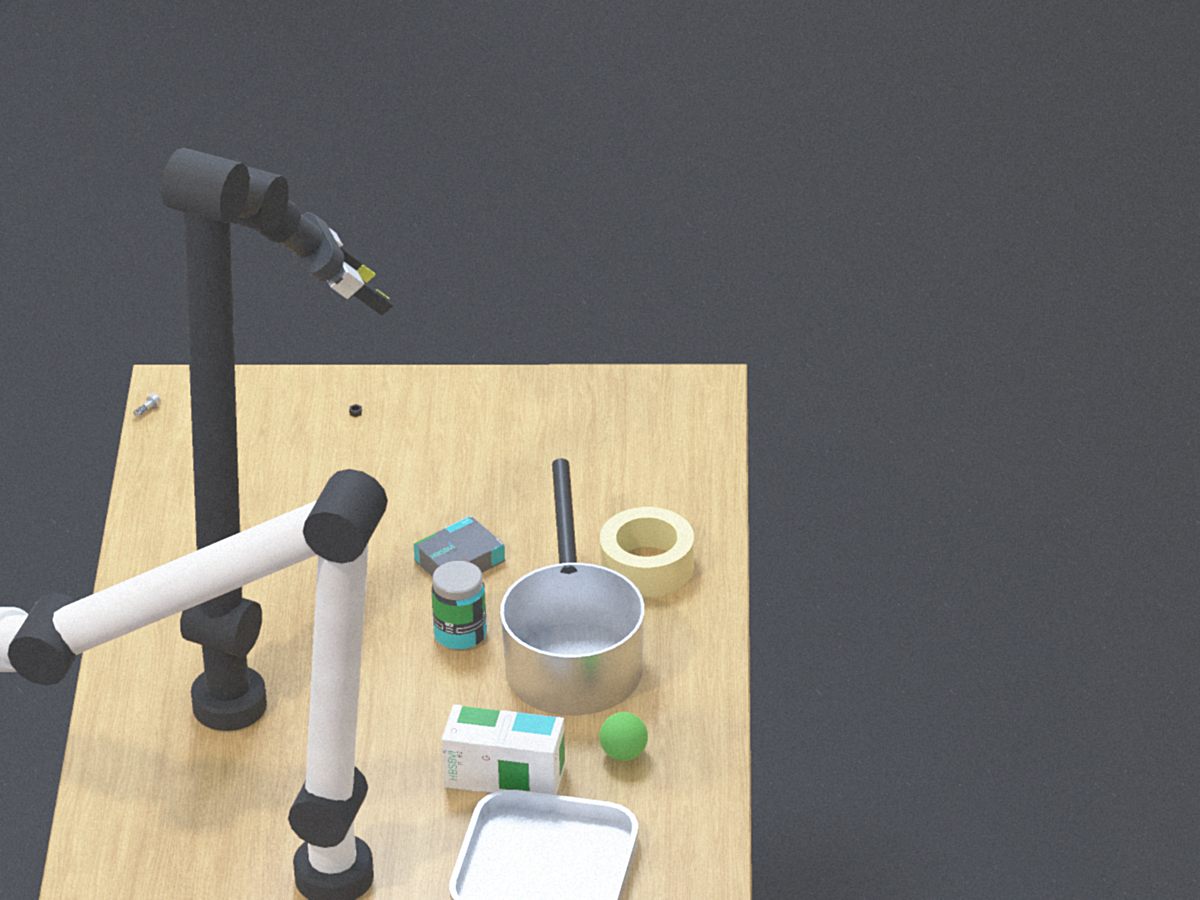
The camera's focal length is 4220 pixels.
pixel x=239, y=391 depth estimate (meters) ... 5.5
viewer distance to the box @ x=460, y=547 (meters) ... 5.2
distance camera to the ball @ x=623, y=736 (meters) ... 4.9
